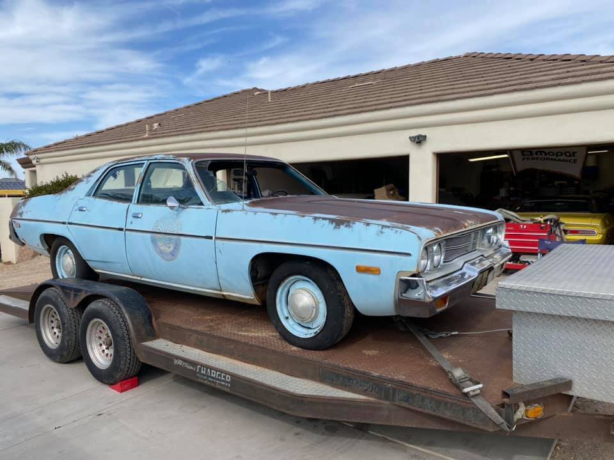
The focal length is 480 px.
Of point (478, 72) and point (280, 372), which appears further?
point (478, 72)

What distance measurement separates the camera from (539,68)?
336 inches

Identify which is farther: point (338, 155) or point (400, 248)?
point (338, 155)

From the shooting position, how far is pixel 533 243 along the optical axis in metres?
8.45

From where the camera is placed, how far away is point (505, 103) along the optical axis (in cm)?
782

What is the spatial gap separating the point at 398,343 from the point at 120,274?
281 centimetres

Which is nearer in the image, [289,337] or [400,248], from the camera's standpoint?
[400,248]

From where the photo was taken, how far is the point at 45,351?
15.6 ft

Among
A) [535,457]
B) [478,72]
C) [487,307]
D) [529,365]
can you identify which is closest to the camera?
[529,365]

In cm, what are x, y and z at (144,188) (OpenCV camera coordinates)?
(-150, -39, 440)

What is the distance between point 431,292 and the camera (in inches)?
114

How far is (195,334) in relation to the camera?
364 cm

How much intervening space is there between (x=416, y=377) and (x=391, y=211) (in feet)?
4.10

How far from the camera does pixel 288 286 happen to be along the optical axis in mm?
3402

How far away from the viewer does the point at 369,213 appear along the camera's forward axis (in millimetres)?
3373

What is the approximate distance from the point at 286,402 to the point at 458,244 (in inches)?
64.2

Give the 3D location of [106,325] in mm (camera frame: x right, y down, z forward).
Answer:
(-1683, 803, 4004)

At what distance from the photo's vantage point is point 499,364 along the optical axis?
2852mm

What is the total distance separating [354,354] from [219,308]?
1666 mm

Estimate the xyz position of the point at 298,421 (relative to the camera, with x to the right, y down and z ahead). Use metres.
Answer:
(-0.06, 1.40, 3.48)

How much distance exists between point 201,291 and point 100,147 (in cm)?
1240

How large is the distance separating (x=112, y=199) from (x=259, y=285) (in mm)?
1978

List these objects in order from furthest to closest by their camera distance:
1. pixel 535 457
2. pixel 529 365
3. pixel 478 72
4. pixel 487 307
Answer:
pixel 478 72
pixel 487 307
pixel 535 457
pixel 529 365
